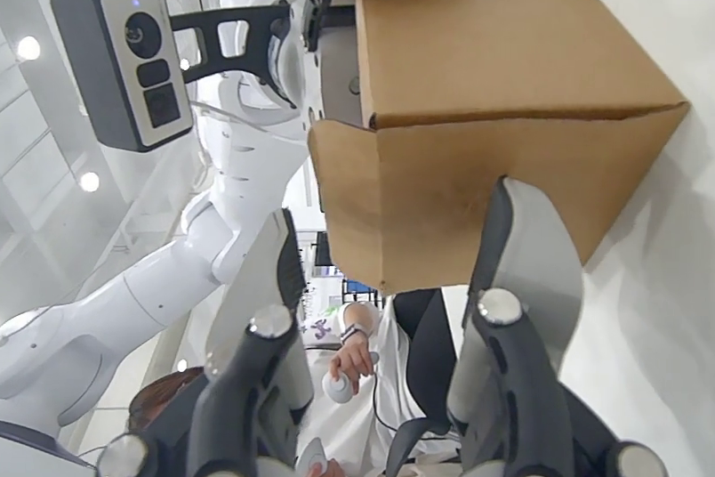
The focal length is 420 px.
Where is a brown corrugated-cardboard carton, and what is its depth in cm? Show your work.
Location: (483, 75)
Edge pixels: (311, 146), (680, 94)
Span in pixels = √((680 − 311)² + (146 − 94)²) = 373 px
Actual span ≈ 9.7 cm
Depth = focal length × actual span ÷ span in pixels = 420 × 9.7 ÷ 373 = 10.9 cm
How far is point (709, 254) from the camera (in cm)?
9.6
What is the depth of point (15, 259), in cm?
394.9
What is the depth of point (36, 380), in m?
0.444
